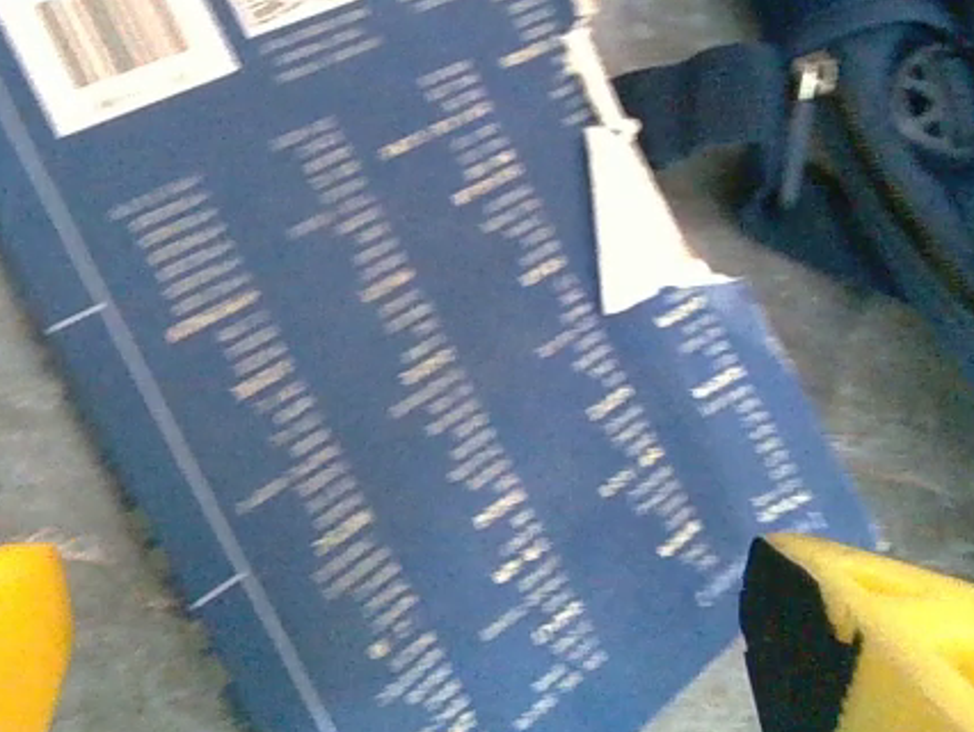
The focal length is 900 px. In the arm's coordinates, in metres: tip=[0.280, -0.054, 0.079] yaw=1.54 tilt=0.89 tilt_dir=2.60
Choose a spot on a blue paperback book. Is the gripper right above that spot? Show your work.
Blue paperback book: at (355, 341)
Going straight down, the gripper lands at: (212, 564)
Offset right in the image ≈ 0.023 m
Offset up in the image ≈ 0.038 m
Image right, in the arm's axes = (cos(yaw), sin(yaw)) = (cos(1.54), sin(1.54)) = (0.031, 1.000)
Image up, in the arm's axes = (-sin(yaw), cos(yaw)) = (-1.000, 0.031)
Move = offset right × image right + offset up × image up = 0.023 × (0.031, 1.000) + 0.038 × (-1.000, 0.031) = (-0.037, 0.024) m
Target = tip + move = (0.280, -0.054) + (-0.037, 0.024) = (0.243, -0.030) m
Length of the move = √((-0.037)² + 0.024²) = 0.044 m
Lined up (within 0.02 m)? 0.044 ≥ 0.02, so no
